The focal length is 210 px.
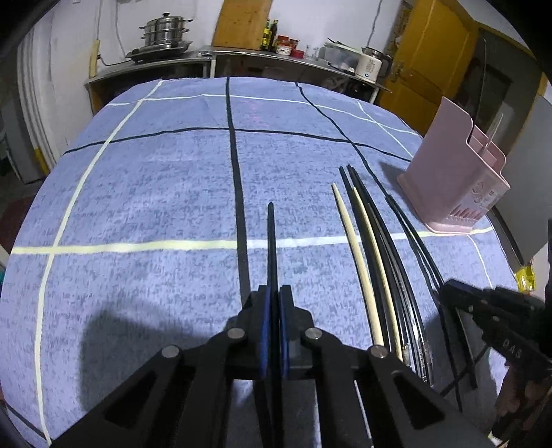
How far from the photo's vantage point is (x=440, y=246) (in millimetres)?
188

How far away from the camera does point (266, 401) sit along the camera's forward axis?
0.292 feet

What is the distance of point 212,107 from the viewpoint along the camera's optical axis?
0.879ft

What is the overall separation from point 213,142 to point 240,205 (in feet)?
0.326

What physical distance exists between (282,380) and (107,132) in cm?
33.7

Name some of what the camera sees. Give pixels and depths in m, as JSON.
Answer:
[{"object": "blue checked counter", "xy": [155, 193], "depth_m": 0.154}]

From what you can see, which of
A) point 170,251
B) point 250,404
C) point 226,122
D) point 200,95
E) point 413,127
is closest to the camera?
point 250,404

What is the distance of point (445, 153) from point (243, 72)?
141.5 centimetres

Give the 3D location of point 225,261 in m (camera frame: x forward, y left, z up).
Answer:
(0.134, 0.031, -0.016)

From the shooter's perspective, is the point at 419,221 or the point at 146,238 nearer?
the point at 146,238

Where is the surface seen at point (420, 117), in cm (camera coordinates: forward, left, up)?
(126.5, -125.2, 101.7)

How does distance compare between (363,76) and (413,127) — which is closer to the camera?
(363,76)

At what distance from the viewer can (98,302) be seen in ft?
0.315

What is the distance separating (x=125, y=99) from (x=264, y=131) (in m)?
0.312

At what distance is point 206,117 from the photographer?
245 millimetres

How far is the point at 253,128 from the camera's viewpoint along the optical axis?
243 millimetres

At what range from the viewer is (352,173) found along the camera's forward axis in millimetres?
223

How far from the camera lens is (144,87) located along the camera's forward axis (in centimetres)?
31.9
